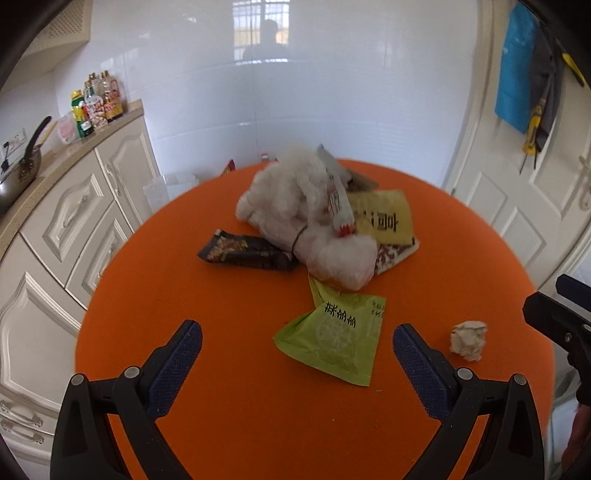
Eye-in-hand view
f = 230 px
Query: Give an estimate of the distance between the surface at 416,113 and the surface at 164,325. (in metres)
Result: 1.339
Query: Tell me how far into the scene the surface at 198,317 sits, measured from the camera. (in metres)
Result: 0.270
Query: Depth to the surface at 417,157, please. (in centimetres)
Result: 114.4
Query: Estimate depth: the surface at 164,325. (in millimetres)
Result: 260
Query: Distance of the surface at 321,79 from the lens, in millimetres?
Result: 831
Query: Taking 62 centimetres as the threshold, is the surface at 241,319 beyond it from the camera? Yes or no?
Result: No.
